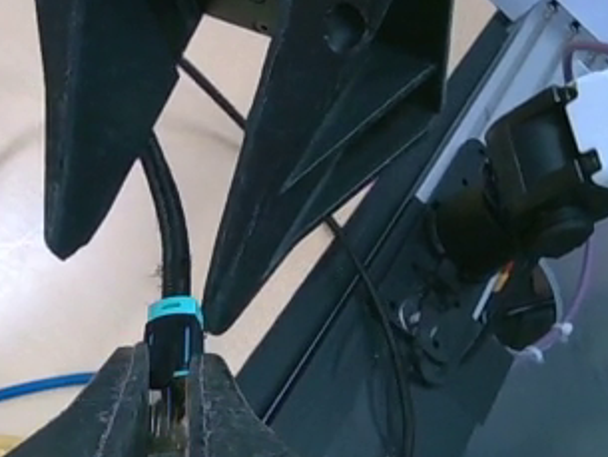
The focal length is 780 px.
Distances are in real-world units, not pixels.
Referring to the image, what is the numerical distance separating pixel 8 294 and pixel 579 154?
0.326m

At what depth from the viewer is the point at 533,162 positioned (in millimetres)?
480

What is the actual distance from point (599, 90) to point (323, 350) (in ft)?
0.710

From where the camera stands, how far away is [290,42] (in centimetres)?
14.6

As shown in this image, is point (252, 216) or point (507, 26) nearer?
point (252, 216)

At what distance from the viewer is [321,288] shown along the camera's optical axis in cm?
51.9

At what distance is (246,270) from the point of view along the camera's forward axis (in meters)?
0.171

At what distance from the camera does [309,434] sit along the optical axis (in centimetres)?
46.6

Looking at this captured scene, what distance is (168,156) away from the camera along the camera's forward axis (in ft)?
1.638

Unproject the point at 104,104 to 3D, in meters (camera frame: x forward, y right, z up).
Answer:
(0.182, -0.047, 0.029)

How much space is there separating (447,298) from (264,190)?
416 millimetres

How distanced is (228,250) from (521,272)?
1.545ft

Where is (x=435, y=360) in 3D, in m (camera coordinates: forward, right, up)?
(0.531, 0.086, -0.088)

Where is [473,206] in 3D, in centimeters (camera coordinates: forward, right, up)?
(54.3, 11.1, 1.4)

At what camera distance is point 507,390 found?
1.848 ft

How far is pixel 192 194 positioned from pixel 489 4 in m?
0.396

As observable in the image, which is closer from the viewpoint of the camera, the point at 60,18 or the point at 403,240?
the point at 60,18

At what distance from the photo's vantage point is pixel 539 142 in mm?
479

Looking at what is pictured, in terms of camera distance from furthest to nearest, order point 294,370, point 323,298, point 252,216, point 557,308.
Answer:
1. point 557,308
2. point 323,298
3. point 294,370
4. point 252,216

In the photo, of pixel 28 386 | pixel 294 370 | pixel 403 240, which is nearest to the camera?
pixel 28 386

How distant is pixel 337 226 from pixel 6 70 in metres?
0.238

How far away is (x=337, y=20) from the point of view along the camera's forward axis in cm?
14.3
